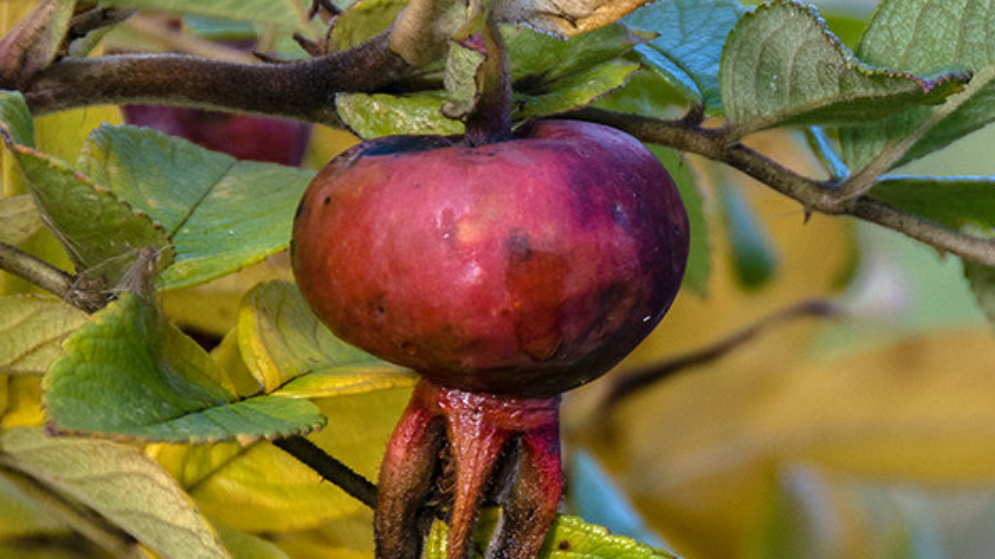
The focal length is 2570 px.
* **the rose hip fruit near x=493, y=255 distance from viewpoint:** 6.1in.
